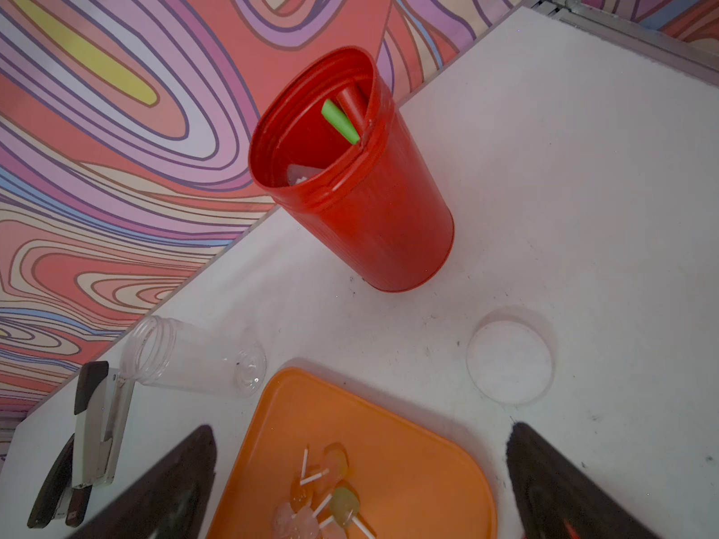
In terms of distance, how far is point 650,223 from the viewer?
0.207m

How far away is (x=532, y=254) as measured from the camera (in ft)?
0.789

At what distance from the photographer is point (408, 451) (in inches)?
8.94

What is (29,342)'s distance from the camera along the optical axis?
0.546 metres

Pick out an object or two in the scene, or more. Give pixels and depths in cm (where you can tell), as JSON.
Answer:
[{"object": "empty clear jar", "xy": [194, 356]}, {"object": "green pen", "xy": [339, 122], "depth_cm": 24.1}, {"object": "white lid", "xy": [509, 361], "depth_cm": 20.7}, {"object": "red cup", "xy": [358, 187], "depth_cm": 18.1}]

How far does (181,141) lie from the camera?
15.56 inches

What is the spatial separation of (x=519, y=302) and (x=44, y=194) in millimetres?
565

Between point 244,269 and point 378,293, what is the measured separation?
0.230 metres

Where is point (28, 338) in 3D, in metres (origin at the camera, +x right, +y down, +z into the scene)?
(-0.580, 0.113, 0.540)

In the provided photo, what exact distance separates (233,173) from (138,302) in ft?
1.015

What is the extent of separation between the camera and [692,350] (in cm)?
17.3

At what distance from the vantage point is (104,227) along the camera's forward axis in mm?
446

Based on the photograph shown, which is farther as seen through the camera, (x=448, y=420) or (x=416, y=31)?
(x=416, y=31)

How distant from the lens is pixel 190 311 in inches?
18.51

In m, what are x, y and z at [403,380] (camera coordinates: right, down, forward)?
(0.037, 0.087, 0.254)

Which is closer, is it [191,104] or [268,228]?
[191,104]

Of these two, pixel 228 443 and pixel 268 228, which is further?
pixel 268 228

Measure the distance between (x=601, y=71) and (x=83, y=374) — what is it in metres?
0.705
